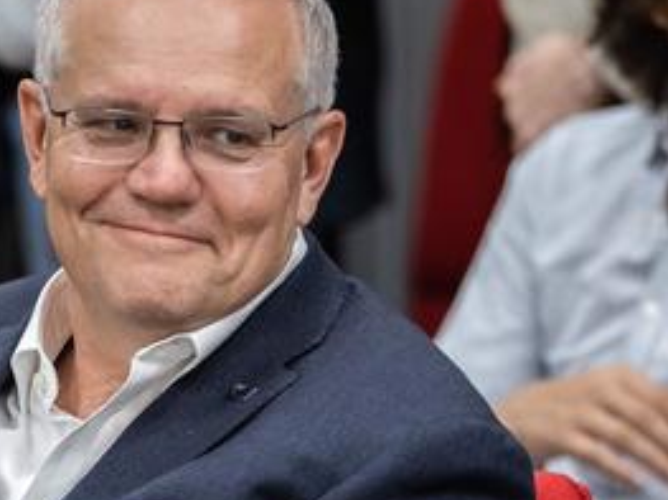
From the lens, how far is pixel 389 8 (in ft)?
26.2

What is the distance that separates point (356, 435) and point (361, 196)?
292 cm

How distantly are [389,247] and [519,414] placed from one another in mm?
3401

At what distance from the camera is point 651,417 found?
172 inches

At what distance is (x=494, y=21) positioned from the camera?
6070 mm

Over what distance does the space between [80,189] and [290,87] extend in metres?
0.19

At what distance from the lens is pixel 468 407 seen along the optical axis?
3.27m

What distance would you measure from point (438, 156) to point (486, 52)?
0.52 feet

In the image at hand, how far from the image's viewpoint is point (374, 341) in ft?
11.1

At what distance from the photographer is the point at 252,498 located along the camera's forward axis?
3.21 m

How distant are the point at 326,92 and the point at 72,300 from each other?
0.30 m

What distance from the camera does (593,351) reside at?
4671 millimetres

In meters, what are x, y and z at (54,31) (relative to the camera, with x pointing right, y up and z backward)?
(-0.22, 0.17, -3.49)

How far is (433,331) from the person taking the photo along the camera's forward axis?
6.04 meters

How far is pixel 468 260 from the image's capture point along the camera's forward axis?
6014 millimetres

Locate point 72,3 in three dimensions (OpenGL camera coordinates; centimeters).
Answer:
(-20, 19, -345)

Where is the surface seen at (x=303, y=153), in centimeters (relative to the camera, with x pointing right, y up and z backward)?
(-2, 8, -349)
